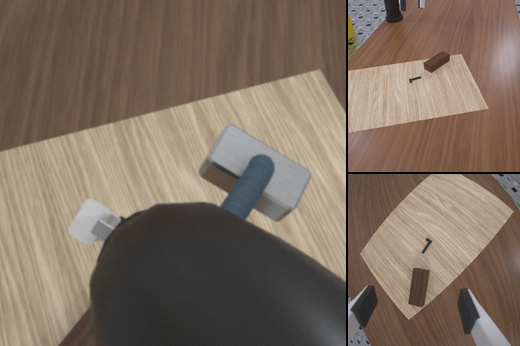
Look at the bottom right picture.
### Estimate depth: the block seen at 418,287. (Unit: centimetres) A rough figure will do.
27 centimetres.

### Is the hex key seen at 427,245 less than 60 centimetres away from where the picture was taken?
Yes

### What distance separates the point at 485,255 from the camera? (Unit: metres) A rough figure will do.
Roughly 0.27 metres from the viewpoint.

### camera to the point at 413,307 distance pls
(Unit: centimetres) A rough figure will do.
It's roughly 30 centimetres from the lens.

